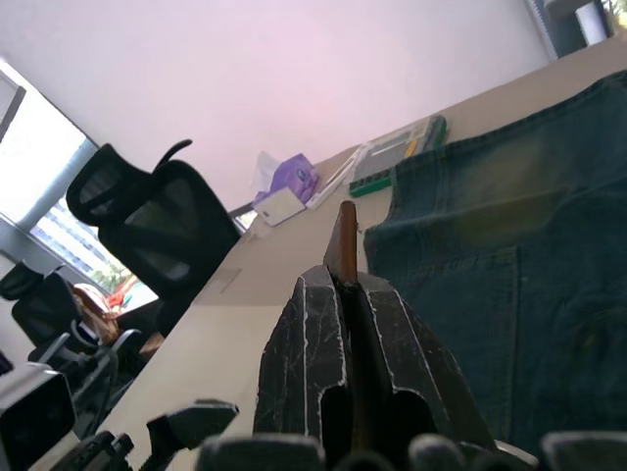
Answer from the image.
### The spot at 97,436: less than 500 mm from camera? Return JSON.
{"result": true}

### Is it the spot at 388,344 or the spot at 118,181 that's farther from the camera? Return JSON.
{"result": "spot at 118,181"}

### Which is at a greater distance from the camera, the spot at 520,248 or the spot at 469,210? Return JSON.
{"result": "spot at 469,210"}

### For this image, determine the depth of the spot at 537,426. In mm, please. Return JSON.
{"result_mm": 206}

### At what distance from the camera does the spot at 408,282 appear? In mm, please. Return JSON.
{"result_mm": 370}

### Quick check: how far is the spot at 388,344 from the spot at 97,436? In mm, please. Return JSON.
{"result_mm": 235}

